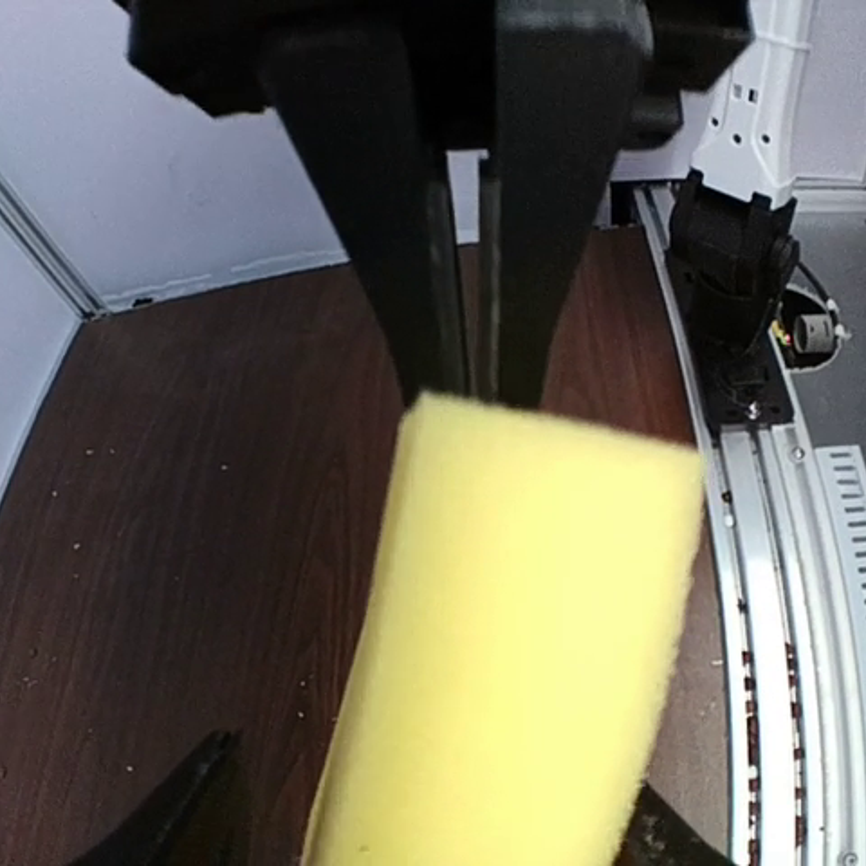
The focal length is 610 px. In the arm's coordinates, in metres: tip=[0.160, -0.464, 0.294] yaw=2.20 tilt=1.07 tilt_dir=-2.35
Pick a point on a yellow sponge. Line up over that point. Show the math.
Yellow sponge: at (527, 632)
Where the gripper would land: (541, 806)
Offset right in the image ≈ 0.026 m (as if seen from straight overhead; perspective puts the point's pixel left of the landing spot)
Offset up in the image ≈ 0.006 m
Image right, in the arm's axes = (cos(yaw), sin(yaw)) = (cos(2.20), sin(2.20)) = (-0.589, 0.808)
Image up, in the arm's axes = (-sin(yaw), cos(yaw)) = (-0.808, -0.589)
Move = offset right × image right + offset up × image up = 0.026 × (-0.589, 0.808) + 0.006 × (-0.808, -0.589) = (-0.020, 0.017) m
Target = tip + move = (0.160, -0.464) + (-0.020, 0.017) = (0.140, -0.447) m
Length of the move = √((-0.020)² + 0.017²) = 0.026 m
Lined up before the move (within 0.02 m)? 0.026 ≥ 0.02, so no
